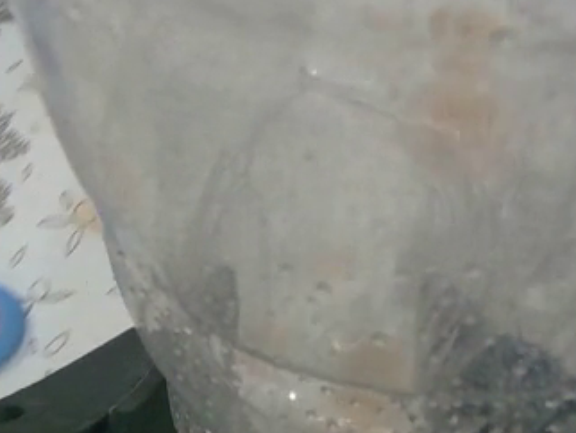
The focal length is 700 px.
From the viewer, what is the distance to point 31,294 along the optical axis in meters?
0.252

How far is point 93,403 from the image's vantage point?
0.266 ft

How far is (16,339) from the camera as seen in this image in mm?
244

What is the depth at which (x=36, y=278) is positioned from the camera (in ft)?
0.834

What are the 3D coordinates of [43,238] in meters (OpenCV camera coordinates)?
(-0.088, 0.008, 0.259)

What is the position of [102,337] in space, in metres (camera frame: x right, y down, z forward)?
(-0.064, 0.042, 0.248)

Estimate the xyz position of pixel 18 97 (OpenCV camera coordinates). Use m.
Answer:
(-0.105, -0.047, 0.278)

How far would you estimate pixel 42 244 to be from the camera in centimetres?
25.9

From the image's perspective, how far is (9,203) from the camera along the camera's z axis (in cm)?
26.4

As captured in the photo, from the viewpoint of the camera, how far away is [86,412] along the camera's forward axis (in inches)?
3.07

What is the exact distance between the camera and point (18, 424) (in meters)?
0.071

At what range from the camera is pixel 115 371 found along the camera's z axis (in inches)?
3.63
